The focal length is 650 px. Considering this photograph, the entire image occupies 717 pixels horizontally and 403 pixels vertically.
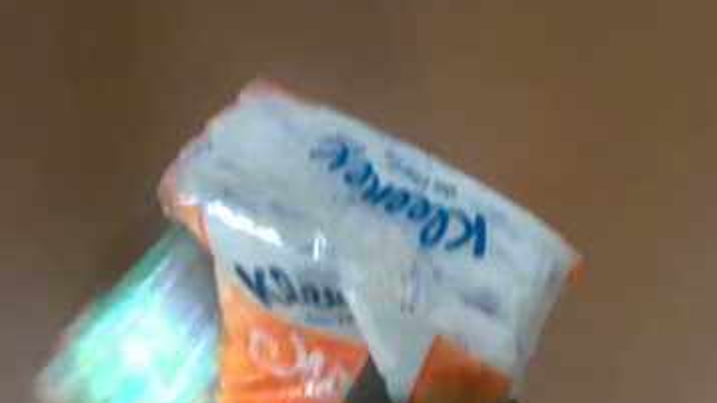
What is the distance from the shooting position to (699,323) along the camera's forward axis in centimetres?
19.4

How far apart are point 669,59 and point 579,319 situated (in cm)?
8.8

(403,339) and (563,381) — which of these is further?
(563,381)

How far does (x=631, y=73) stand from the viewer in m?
0.19

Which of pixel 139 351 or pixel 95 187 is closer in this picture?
pixel 139 351

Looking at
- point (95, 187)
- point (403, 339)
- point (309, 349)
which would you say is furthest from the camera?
point (95, 187)

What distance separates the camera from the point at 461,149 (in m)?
0.22

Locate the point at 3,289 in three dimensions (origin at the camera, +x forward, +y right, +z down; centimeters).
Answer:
(32.8, -16.6, 4.0)

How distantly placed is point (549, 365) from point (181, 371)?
0.13 meters

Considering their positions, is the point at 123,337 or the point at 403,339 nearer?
the point at 403,339

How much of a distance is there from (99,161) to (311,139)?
0.778 ft

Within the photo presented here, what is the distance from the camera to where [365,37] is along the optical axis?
0.23 m

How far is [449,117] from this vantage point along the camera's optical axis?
220mm

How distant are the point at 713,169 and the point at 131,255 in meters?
0.23

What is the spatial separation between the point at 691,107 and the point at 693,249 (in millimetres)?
44

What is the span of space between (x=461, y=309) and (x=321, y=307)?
0.78 inches

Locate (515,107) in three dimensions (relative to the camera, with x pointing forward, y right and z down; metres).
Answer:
(0.210, 0.052, -0.031)

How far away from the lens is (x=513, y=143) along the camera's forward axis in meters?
0.21

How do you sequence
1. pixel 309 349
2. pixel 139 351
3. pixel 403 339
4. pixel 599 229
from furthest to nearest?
pixel 139 351 > pixel 599 229 > pixel 309 349 > pixel 403 339

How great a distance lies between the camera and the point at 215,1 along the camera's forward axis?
25.6 cm

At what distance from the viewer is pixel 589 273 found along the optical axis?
0.21m

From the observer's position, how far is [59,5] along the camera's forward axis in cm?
29.1

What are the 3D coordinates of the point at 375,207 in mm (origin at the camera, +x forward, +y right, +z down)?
(76, 2, 1)
